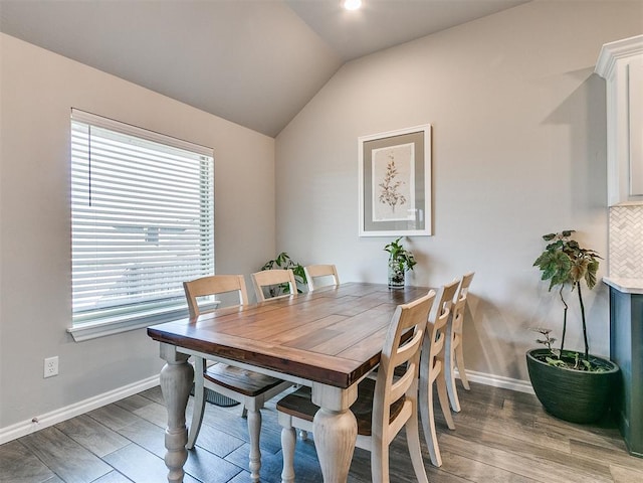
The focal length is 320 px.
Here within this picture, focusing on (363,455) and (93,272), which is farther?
(93,272)

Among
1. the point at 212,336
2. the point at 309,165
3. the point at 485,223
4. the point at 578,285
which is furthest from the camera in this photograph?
the point at 309,165

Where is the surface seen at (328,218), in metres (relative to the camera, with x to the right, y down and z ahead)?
(0.07, -0.24, 3.47)

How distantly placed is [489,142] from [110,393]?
11.4 ft

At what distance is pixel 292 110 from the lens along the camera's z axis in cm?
358

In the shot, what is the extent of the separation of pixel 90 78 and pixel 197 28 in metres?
0.82

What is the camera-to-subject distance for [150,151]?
8.65 ft

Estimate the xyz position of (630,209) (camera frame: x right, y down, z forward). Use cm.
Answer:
(209, -21, 217)

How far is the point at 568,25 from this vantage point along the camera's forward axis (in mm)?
2377

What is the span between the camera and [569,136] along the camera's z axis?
2357 mm

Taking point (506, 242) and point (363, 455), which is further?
point (506, 242)

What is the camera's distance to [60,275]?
6.86ft

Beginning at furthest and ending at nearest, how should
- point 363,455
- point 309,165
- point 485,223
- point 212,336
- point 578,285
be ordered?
point 309,165 > point 485,223 > point 578,285 > point 363,455 > point 212,336

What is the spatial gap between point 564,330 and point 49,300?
3.42 metres

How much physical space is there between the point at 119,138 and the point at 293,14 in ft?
5.67

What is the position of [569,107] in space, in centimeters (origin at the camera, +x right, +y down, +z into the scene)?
(182, -99, 236)

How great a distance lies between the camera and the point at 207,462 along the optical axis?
1.68 m

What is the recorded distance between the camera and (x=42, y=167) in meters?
2.01

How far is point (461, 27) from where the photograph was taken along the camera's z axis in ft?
9.09

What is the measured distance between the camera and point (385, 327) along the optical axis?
1.48m

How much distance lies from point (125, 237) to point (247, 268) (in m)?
1.27

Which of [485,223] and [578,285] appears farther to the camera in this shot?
[485,223]

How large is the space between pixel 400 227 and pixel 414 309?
1.95 m
